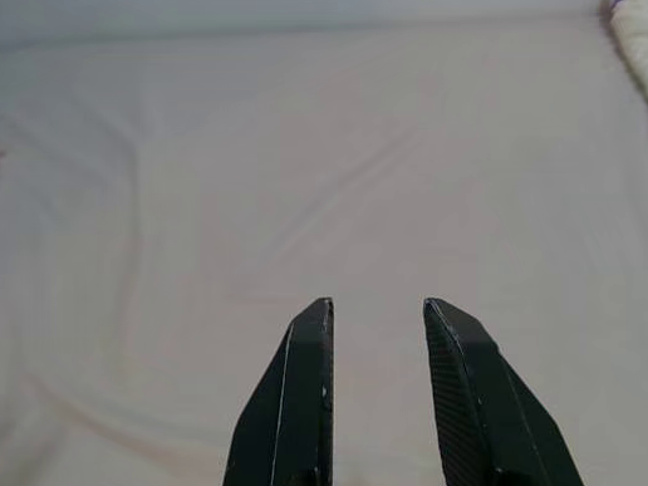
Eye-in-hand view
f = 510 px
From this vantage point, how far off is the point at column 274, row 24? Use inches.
36.5 in
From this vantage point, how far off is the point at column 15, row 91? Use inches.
36.1 in
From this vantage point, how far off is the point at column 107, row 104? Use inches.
33.1 in
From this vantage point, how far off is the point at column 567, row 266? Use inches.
19.3 in
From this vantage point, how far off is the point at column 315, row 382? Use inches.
3.1 in
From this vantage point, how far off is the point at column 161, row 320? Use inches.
20.3 in
